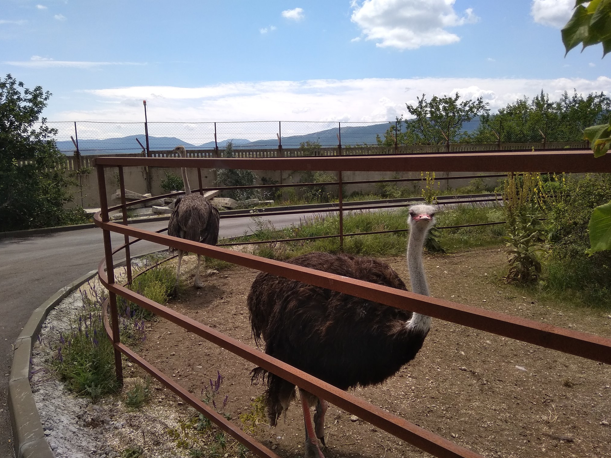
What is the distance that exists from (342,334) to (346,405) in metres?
0.88

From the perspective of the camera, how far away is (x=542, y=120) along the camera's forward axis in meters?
24.9

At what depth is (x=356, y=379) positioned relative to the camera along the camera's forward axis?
7.56 feet

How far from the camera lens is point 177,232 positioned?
5.70 m

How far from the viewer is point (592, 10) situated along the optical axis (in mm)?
675

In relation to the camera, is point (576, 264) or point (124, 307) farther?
point (576, 264)

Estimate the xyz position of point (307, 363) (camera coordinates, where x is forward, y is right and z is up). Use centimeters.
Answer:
(233, 1, -68)

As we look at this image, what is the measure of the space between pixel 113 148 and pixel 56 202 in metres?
2.31

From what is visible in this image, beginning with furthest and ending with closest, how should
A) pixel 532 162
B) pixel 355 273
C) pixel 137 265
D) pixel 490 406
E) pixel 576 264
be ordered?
pixel 137 265 > pixel 576 264 > pixel 490 406 > pixel 355 273 > pixel 532 162

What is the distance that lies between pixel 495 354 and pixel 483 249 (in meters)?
3.88

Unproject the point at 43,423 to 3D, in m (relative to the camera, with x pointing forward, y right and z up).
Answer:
(2.60, -1.48, -1.10)

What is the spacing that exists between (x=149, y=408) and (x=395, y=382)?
1.75 m

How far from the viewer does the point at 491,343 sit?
4.04 m

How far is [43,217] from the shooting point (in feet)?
35.5

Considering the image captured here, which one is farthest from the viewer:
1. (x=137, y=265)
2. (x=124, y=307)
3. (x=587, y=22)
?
(x=137, y=265)

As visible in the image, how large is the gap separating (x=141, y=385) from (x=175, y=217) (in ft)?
9.41

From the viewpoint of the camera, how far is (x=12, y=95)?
10230mm

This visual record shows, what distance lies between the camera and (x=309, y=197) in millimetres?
14646

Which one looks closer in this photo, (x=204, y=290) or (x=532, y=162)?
(x=532, y=162)

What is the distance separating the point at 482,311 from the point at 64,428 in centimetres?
252

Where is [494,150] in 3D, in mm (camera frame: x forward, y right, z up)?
(16757, 6870, 2861)

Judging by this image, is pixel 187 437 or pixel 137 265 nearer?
pixel 187 437

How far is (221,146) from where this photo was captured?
56.3 ft
